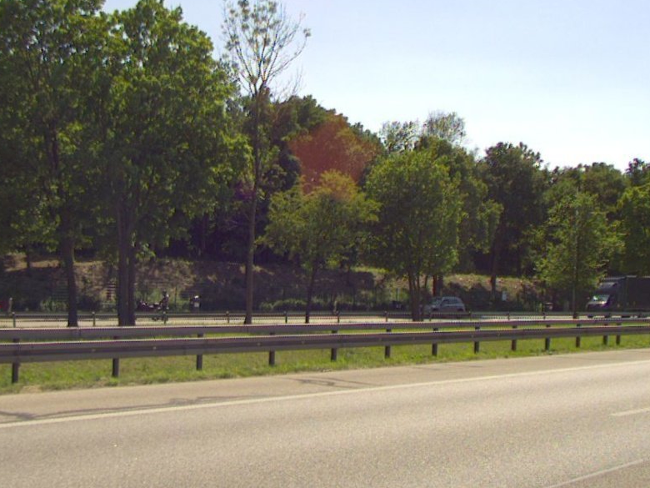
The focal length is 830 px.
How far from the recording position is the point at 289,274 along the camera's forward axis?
250ft

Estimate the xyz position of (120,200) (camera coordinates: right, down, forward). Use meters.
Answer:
(-7.28, -1.50, 28.90)

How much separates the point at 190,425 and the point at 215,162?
2012 cm

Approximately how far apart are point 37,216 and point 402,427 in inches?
819

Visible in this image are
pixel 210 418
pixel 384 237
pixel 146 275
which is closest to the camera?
pixel 210 418

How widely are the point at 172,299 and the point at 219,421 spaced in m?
50.9

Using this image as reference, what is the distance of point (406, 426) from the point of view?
32.0 feet

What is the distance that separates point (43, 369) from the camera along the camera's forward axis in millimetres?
15800

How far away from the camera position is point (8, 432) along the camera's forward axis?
8.38 m

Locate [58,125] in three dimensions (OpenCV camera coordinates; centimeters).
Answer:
(-894, -385, 2710)

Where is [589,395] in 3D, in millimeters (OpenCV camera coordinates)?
(4045, 2286, 13456)

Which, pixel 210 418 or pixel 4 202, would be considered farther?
pixel 4 202

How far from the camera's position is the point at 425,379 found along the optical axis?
50.5ft

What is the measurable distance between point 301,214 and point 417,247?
35.3 feet

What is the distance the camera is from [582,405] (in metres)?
12.2

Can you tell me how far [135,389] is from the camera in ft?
41.8

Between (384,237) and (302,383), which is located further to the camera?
(384,237)

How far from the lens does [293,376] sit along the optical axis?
15.5 metres

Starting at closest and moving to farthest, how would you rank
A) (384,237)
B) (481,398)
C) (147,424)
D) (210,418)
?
(147,424) → (210,418) → (481,398) → (384,237)

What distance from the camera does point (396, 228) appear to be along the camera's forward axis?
41.4 metres

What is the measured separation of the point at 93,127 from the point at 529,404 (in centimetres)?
1955

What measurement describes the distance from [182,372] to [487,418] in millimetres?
6313

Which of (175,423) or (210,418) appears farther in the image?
(210,418)
